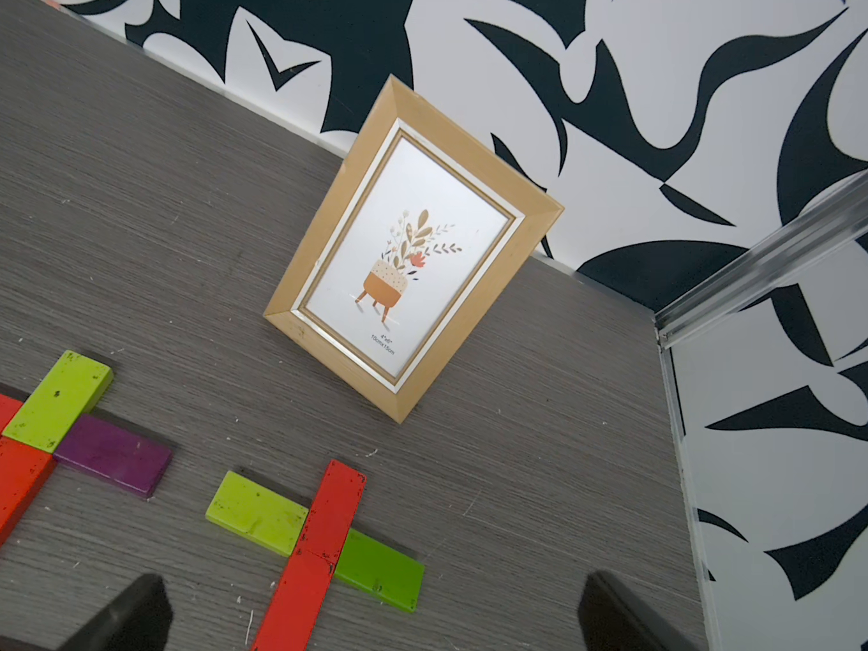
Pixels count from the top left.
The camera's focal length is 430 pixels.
<question>The purple block at x=101, y=450, the lime green building block at x=373, y=567: which is nearer to the fingertips?
1: the purple block
2: the lime green building block</question>
<answer>2</answer>
